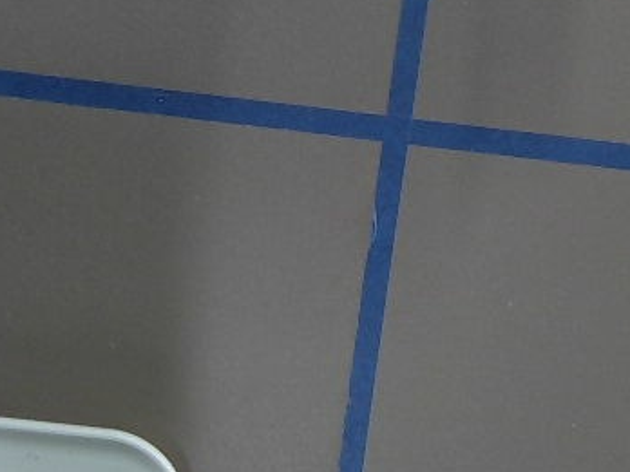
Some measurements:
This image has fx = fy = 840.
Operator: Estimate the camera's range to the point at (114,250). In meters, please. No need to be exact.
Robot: 0.33 m
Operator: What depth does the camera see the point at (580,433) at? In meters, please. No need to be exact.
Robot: 0.34 m
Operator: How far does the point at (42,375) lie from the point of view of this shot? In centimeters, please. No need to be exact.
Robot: 33 cm
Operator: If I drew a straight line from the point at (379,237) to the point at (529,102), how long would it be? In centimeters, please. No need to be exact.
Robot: 8 cm
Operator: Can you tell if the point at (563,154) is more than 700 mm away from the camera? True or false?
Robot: false
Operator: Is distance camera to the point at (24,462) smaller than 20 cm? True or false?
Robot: false
